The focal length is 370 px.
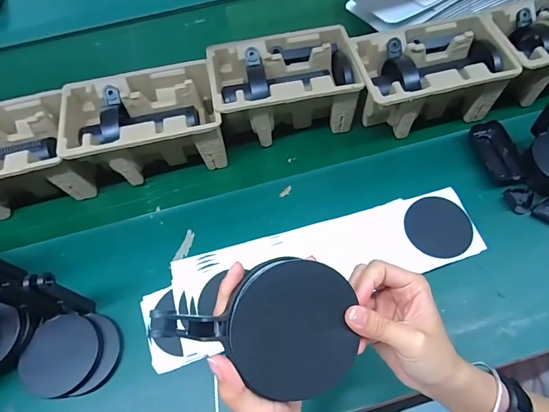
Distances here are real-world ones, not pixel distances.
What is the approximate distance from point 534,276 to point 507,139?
219 millimetres

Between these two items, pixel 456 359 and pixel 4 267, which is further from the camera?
pixel 4 267

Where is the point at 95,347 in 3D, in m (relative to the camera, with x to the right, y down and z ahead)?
(-0.229, 0.185, 0.482)

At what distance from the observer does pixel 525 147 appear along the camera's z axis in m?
0.542

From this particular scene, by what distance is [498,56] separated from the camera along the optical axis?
1.758ft

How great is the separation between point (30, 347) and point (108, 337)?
9.4 centimetres

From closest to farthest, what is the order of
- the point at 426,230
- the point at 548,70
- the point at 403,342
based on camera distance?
the point at 403,342
the point at 426,230
the point at 548,70

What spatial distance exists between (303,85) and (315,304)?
38.7 cm

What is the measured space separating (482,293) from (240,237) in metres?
0.351

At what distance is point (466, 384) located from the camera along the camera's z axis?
27.3cm

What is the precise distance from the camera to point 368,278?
0.888 feet

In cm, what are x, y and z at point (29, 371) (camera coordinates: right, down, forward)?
(-30.3, 20.8, 47.1)

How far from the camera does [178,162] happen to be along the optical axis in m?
0.631

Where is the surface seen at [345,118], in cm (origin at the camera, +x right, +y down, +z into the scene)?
(11.9, -14.2, 60.0)

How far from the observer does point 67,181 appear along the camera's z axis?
0.580 metres

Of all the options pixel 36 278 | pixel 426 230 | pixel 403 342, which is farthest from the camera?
pixel 426 230

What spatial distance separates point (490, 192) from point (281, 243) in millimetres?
322

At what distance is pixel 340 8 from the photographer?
777 mm

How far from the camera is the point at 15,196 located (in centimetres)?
61.5

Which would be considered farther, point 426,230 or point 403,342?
point 426,230

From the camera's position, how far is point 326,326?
0.839ft

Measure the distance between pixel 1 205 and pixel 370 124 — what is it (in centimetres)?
60.3

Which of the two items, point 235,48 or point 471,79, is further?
point 235,48
